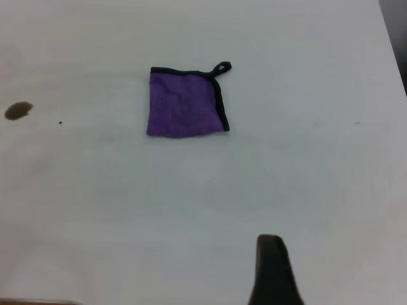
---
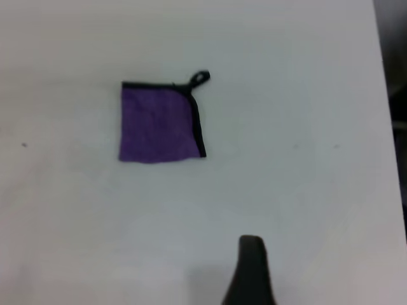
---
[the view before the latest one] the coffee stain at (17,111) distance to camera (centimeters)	56.8
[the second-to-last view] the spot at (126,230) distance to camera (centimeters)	48.4
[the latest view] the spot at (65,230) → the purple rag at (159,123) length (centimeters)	18.4
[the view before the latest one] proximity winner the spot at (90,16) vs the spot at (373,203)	spot at (373,203)
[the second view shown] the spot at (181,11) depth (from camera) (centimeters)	59.9
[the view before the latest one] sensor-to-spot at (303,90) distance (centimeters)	59.4
